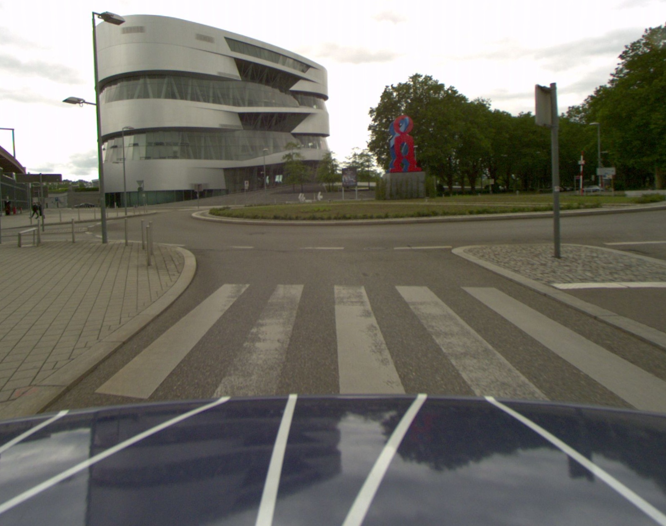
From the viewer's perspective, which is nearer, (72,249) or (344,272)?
(344,272)

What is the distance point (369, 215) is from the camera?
19079 mm

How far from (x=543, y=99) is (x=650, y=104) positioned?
180 ft

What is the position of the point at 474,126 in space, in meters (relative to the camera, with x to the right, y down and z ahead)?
(26.83, -26.37, 73.71)

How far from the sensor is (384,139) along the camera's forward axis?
225ft

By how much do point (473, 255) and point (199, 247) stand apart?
355 inches

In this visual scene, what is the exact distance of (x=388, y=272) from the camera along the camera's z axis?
8105 mm

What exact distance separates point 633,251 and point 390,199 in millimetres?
22364

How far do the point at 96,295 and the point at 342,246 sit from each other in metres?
7.14

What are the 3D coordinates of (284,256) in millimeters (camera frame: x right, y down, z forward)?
(-1396, -202, 10463)

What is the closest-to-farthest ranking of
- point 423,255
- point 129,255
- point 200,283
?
point 200,283, point 423,255, point 129,255

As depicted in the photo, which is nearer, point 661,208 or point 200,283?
point 200,283

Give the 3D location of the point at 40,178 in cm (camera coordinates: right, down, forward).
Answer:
(-1646, -462, 1934)

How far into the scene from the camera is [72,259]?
10.2m

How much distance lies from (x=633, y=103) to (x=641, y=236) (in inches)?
1973

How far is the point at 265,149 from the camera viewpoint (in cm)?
5371

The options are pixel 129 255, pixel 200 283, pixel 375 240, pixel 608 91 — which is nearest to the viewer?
pixel 200 283

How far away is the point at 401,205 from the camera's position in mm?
24147

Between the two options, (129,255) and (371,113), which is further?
(371,113)

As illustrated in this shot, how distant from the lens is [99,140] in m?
12.1

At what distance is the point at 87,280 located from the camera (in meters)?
7.38

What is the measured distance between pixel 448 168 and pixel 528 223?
65054 millimetres

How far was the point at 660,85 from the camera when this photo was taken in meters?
46.9
